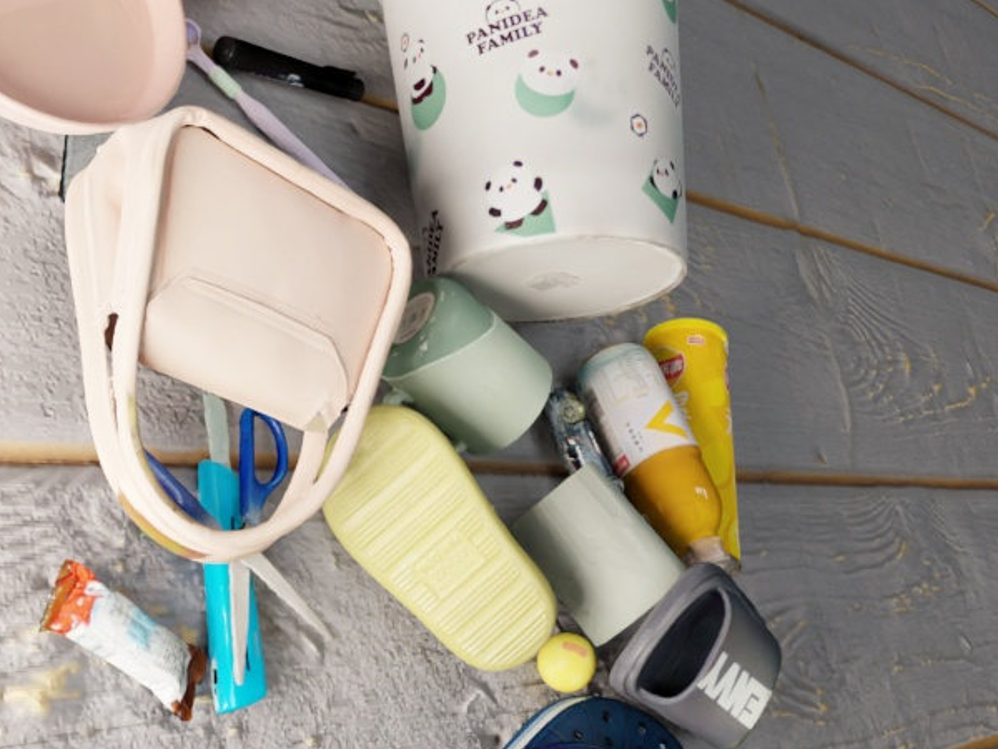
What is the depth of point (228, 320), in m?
0.803
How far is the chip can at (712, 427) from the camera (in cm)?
124.2
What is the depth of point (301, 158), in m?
0.934
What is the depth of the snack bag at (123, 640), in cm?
78.9
